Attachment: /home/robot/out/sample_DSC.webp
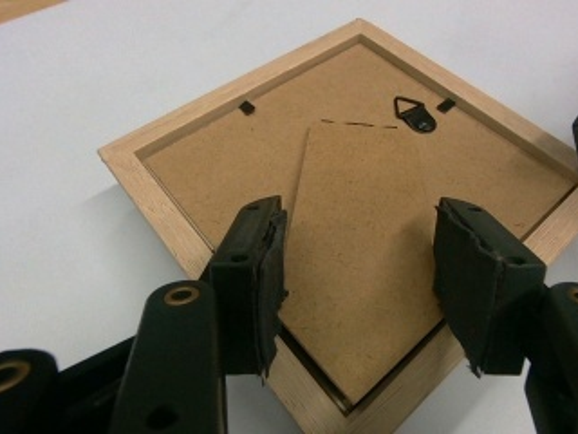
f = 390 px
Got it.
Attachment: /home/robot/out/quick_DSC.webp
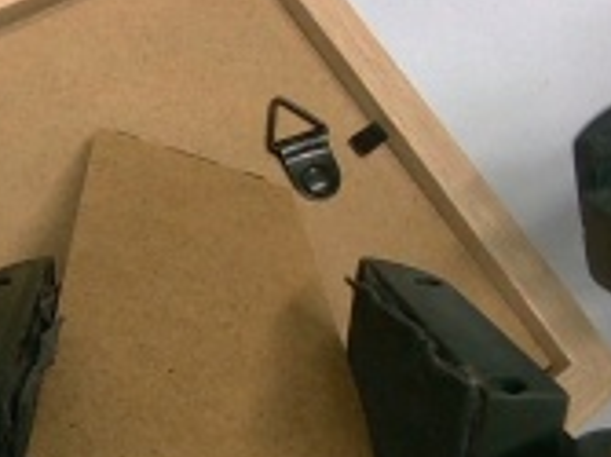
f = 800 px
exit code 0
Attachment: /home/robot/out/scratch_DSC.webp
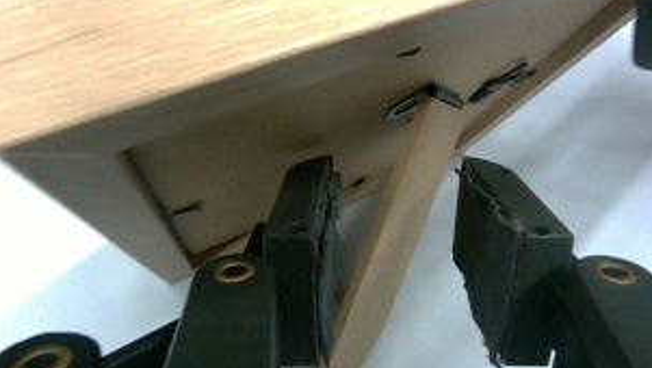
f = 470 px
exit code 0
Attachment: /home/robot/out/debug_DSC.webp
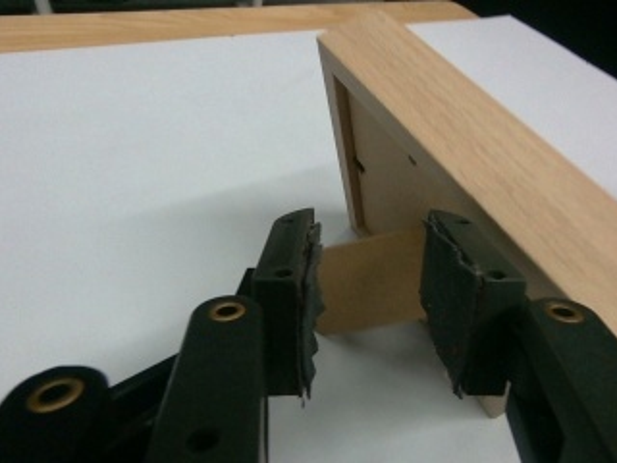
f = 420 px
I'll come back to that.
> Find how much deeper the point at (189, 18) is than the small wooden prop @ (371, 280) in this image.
Something like 0.249 m.
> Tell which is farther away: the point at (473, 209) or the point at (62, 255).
That's the point at (62, 255).
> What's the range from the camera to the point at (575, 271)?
I'd say 0.085 m.
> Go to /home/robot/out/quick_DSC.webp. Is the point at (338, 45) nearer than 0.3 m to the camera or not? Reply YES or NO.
YES
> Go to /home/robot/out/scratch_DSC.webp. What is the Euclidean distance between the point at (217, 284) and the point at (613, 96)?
Best guess: 0.211 m.
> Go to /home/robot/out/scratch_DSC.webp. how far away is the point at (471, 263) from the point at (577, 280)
Straight line: 0.028 m.
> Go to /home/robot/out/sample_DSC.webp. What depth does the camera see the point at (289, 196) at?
0.122 m, roughly.
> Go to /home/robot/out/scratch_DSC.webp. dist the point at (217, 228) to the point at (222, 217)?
0.009 m or so.
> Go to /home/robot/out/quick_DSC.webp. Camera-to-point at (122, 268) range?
I'd estimate 0.095 m.
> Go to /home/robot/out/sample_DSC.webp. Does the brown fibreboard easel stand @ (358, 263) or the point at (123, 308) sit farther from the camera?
The point at (123, 308) is the farther one.
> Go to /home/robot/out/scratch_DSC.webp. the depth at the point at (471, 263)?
Around 0.093 m.
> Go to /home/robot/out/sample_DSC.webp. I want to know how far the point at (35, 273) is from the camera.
0.146 m from the camera.
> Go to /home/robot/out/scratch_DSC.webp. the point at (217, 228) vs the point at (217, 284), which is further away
Farther: the point at (217, 228)
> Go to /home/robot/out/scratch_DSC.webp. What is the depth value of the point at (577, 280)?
The camera is 0.067 m from the point at (577, 280).
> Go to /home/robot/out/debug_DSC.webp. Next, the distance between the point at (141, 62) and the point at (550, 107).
They're about 0.362 m apart.
